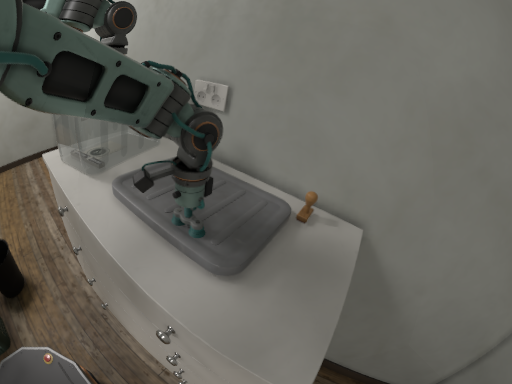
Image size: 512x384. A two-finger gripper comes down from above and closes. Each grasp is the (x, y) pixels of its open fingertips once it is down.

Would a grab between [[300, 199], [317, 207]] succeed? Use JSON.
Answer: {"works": true}

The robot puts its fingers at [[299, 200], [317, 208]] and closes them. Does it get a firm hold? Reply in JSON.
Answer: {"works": true}

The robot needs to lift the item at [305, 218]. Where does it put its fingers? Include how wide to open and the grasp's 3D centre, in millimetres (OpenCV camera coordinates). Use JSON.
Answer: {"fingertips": [[300, 198], [318, 207]], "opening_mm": 50, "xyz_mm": [135, 27, 556]}

